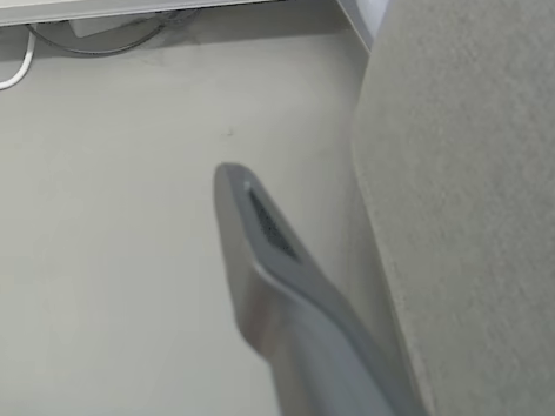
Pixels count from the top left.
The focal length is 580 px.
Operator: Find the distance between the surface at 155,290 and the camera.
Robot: ~43.0 cm
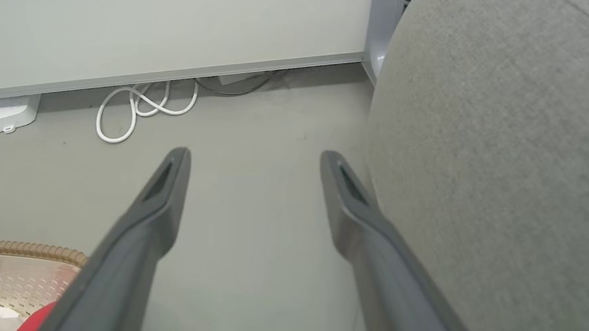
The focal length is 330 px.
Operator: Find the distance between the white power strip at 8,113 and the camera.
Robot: ~55.9 cm
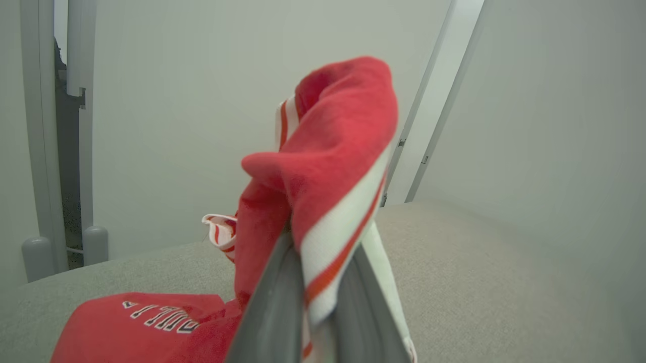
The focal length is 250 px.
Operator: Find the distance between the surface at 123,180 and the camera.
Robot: ~47.0 cm
